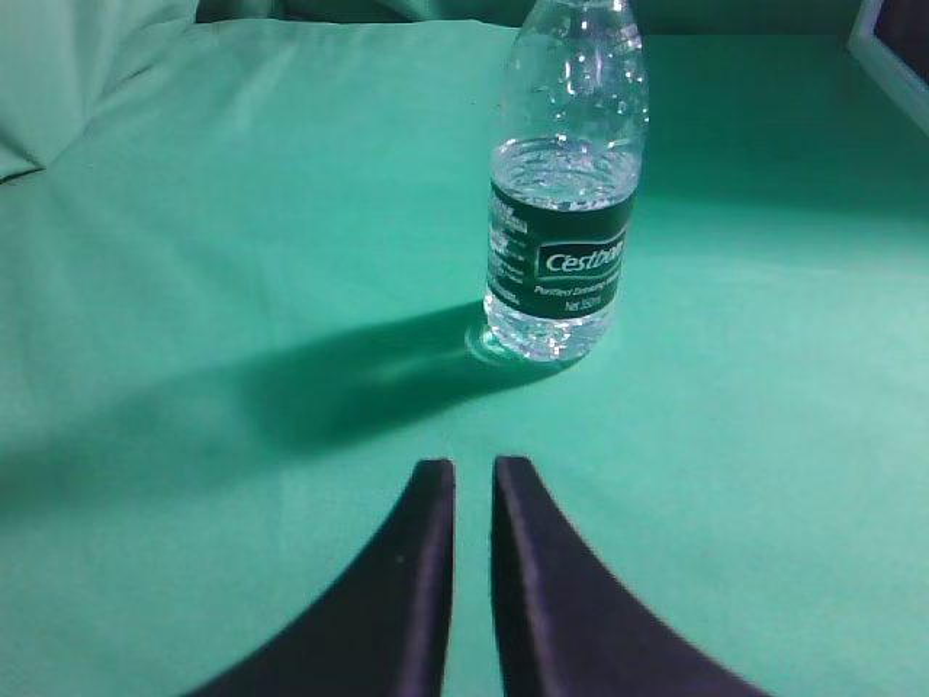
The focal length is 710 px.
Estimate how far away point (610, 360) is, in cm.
33.3
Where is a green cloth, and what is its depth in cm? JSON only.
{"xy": [243, 267], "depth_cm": 38.7}
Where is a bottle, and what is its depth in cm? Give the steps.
Pixel: (572, 119)
Endpoints: (491, 166), (635, 188)
Size in the image = √((635 - 491)² + (188 - 166)²) = 146 px
Actual size ≈ 5.5 cm
Distance from the camera = focal length × actual size / size in the image = 710 × 5.5 / 146 = 26.7 cm
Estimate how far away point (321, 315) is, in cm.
35.7
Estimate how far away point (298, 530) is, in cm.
26.5
